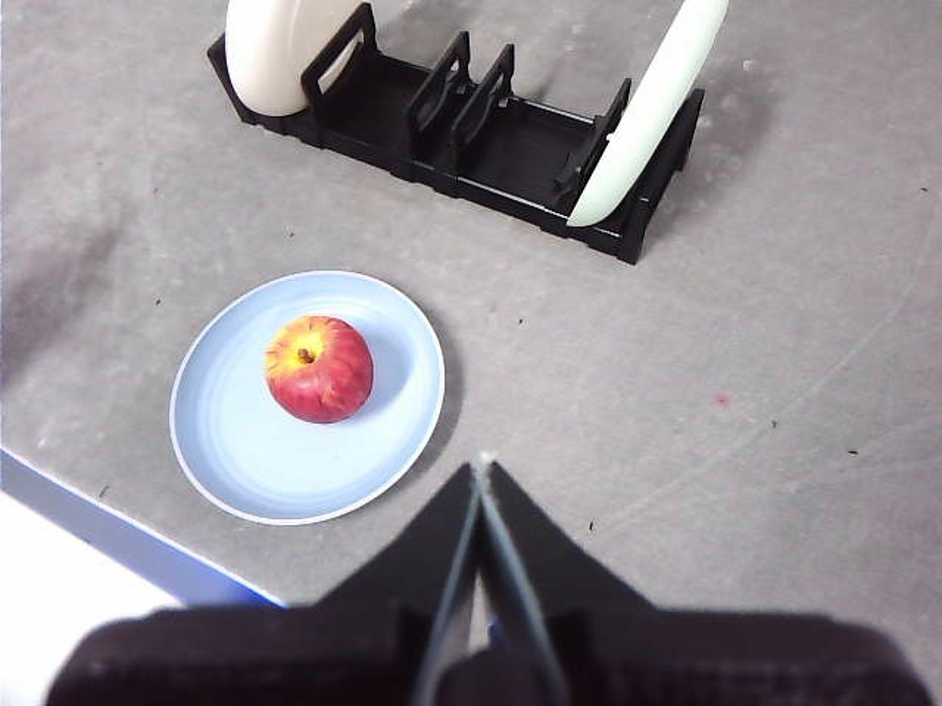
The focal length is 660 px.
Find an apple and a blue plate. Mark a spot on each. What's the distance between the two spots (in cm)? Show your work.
Apple: pixel (318, 361), depth ~ 43.4 cm
Blue plate: pixel (275, 469), depth ~ 47.0 cm
Difference across the image ~ 8.7 cm
Depth difference = 47.0 - 43.4 = 3.6 cm
Total distance = sqrt(difference across the image**2 + depth difference**2) = sqrt(8.7**2 + 3.6**2) = 9.4 cm
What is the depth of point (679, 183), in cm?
56.4
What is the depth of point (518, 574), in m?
0.087
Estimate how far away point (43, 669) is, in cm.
42.6
